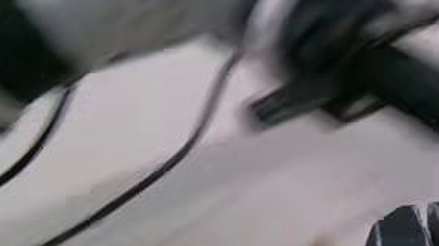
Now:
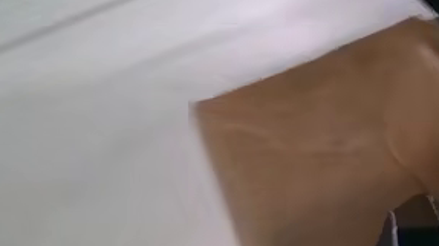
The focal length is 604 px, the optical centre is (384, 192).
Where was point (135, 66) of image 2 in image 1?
out of view
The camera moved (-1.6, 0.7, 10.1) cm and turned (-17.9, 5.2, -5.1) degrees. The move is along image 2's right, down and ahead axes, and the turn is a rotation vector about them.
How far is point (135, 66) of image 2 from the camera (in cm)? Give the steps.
In image 1: out of view, so can't triangulate
Depth: about 22.1 cm
